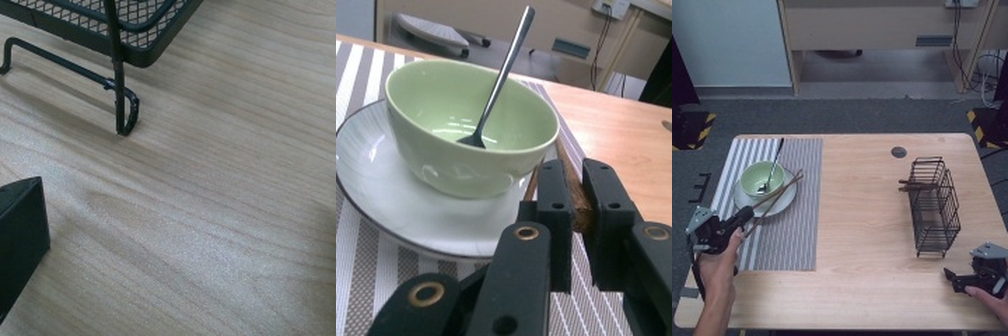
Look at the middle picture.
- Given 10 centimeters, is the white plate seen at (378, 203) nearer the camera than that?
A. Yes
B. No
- B
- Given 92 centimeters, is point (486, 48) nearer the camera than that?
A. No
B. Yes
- A
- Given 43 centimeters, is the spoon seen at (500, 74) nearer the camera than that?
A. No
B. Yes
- B
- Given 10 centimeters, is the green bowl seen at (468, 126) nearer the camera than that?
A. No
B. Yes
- A
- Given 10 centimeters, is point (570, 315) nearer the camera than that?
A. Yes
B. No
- B
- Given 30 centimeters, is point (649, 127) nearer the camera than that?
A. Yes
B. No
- B
